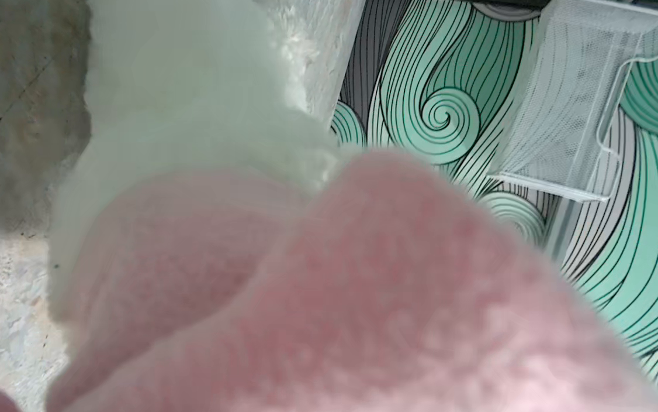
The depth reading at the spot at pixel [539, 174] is 69.5 cm.
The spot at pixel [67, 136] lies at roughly 16.5 cm from the camera.
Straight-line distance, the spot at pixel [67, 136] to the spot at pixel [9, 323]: 8.6 cm.
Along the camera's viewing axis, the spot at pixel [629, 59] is 69.3 cm out.
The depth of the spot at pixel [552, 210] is 75.6 cm.
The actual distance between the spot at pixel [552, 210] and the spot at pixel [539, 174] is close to 9.5 cm.
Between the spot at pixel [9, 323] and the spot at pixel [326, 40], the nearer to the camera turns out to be the spot at pixel [9, 323].
